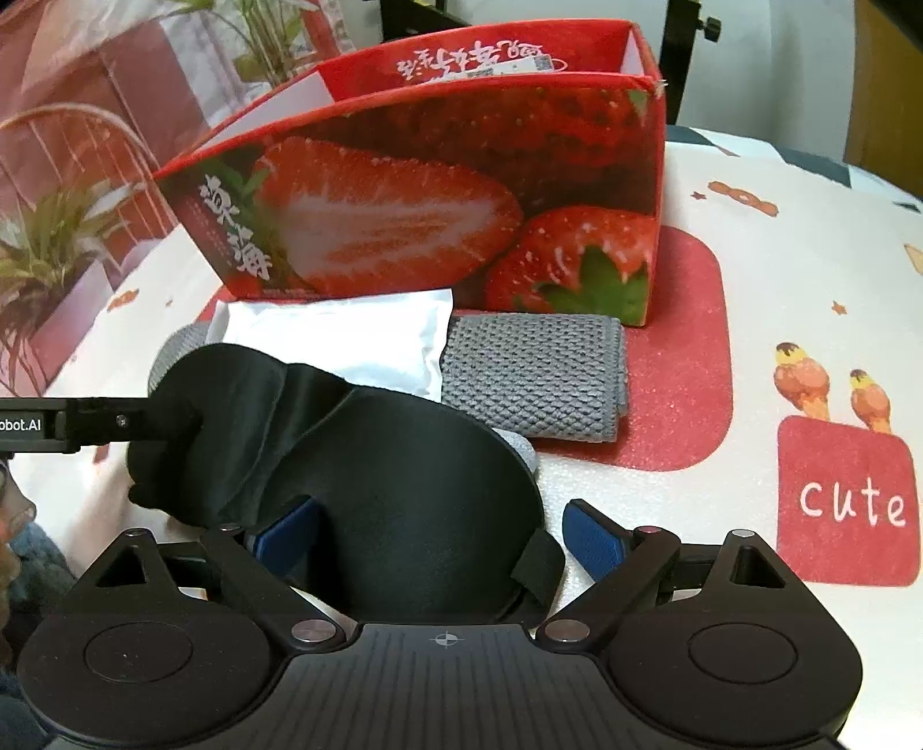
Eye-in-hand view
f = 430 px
Input: If this image were projected onto a see-through screen, is the plant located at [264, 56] on the right or left for viewers on the projector's side?
A: left B: right
Output: A: left
Input: Would the plant need a longer hook than the white soft pouch to pull it in to the camera?
A: no B: yes
Output: B: yes
Input: In a depth map where nearer surfaces are rendered brighter, which of the plant or the white soft pouch would appear brighter?
A: the white soft pouch B: the plant
Output: A: the white soft pouch
Input: If a level laser beam moves downward across the image from its top, which of the plant or the white soft pouch does it cross first?
A: the white soft pouch B: the plant
Output: B: the plant
